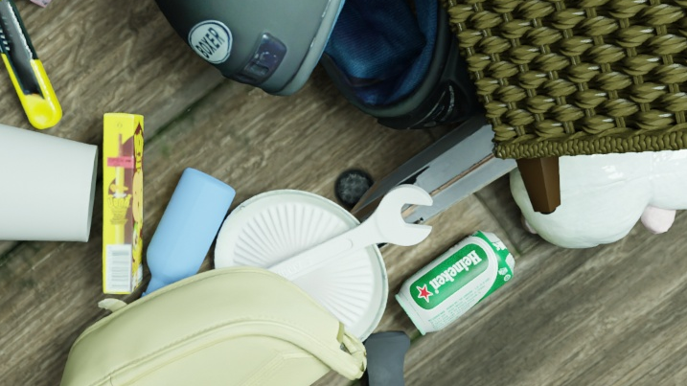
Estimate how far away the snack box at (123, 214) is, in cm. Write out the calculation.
Edges: (123, 112), (123, 295)
Physical size ≈ 15.5 cm
Size in the image = 295 - 112 = 183 px
Focal length ≈ 880 px
Depth = focal length * physical size / size in the image = 880 * 15.5 / 183 = 74.5 cm
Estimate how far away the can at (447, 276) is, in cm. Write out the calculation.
Edges: (408, 316), (505, 245)
Physical size ≈ 10.5 cm
Size in the image = sqrt((505 - 408)^2 + (316 - 245)^2) = 120 px
Depth = focal length * physical size / size in the image = 880 * 10.5 / 120 = 77.0 cm
